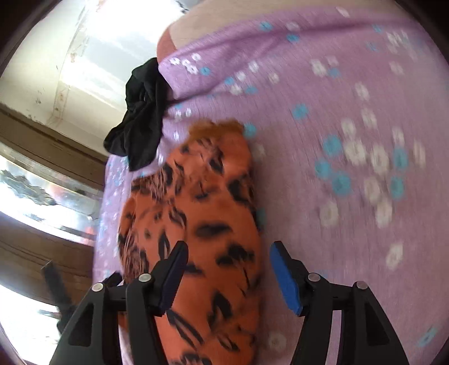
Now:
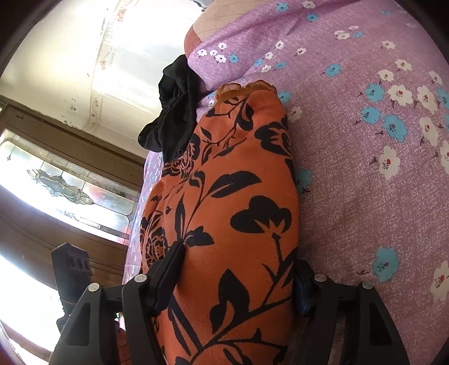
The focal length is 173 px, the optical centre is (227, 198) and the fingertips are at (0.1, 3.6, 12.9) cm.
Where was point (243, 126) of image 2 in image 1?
[214, 169]
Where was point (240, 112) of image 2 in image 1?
[212, 156]
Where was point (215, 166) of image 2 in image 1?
[193, 209]
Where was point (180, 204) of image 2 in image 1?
[163, 236]
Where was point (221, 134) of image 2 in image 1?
[194, 172]
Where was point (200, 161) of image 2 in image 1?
[173, 191]
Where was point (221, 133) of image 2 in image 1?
[194, 171]
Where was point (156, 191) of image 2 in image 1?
[128, 207]
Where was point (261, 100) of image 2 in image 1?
[232, 146]
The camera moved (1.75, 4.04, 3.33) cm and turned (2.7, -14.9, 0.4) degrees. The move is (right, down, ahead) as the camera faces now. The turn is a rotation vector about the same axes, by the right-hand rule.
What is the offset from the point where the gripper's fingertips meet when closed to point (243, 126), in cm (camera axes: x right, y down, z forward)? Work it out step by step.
In image 1: (214, 169)
Lens distortion: too large to triangulate
Depth ≈ 14.2 cm
Right of the camera ≈ 1.4 cm
Down from the camera ≈ -6.2 cm
From the fingertips = (right, down, depth) - fingertips = (1.4, -6.2, 14.2) - (0.1, 3.6, 12.9) = (1.3, -9.8, 1.3) cm
Is that point where the fingertips would close? no
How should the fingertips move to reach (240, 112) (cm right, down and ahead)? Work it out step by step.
In image 1: (212, 156)
Lens distortion: too large to triangulate
Depth ≈ 14.1 cm
Right of the camera ≈ 1.1 cm
Down from the camera ≈ -7.6 cm
From the fingertips = (right, down, depth) - fingertips = (1.1, -7.6, 14.1) - (0.1, 3.6, 12.9) = (1.0, -11.2, 1.2) cm
Is that point where the fingertips would close? no
